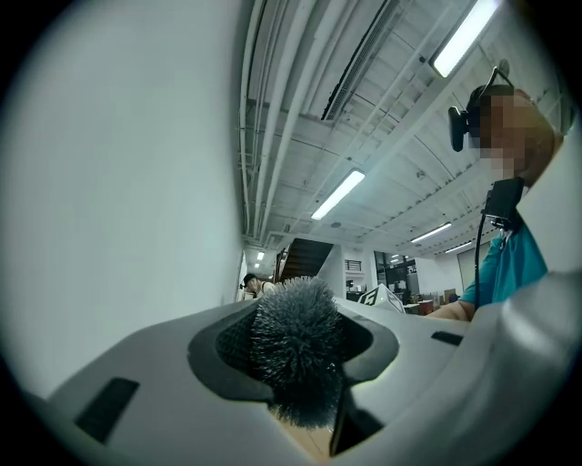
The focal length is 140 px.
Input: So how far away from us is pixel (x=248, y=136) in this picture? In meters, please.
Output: approx. 1.2 m
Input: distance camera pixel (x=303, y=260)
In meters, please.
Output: approx. 4.0 m
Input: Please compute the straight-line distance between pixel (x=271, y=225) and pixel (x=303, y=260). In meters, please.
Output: approx. 1.5 m
